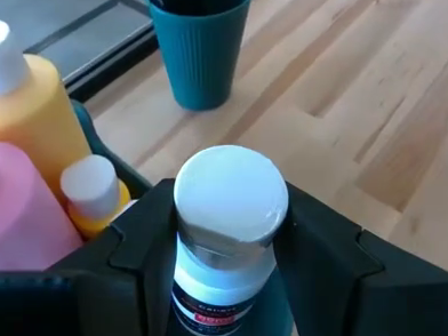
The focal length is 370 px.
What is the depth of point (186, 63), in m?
0.292
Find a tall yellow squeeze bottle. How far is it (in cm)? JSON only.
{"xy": [10, 102], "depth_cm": 15.9}
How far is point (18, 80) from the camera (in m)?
0.161
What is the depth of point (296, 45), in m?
0.395
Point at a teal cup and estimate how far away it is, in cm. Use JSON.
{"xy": [199, 22], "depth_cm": 25.4}
